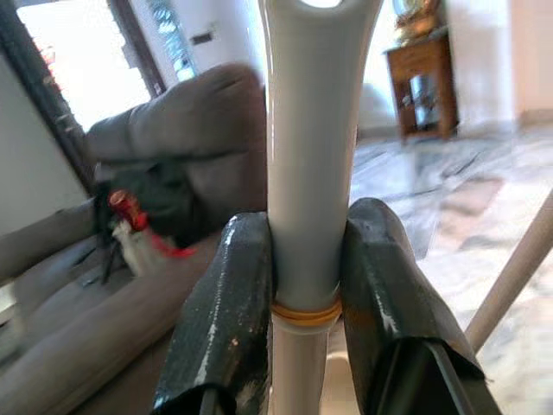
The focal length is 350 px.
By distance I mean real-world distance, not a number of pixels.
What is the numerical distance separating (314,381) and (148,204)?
86.9cm

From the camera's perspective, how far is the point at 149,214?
88.4cm

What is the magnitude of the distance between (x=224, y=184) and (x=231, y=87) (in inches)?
9.35

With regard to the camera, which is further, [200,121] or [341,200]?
[200,121]

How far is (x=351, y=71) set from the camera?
0.231 feet

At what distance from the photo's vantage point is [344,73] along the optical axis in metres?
0.069

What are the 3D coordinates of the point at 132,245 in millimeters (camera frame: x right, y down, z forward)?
(-392, 104, 952)

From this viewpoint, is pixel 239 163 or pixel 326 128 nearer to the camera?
pixel 326 128

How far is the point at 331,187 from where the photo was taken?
0.079 m

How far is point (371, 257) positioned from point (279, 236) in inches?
0.93

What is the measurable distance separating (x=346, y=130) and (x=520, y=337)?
1.146 metres

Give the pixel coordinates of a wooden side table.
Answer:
(421, 73)

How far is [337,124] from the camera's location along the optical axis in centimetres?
7.4

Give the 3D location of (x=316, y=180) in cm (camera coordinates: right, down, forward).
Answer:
(0.9, -0.6, 7.8)

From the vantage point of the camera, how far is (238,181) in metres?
0.877

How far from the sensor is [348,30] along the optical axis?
64 millimetres

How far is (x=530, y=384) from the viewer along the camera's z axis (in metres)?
0.838
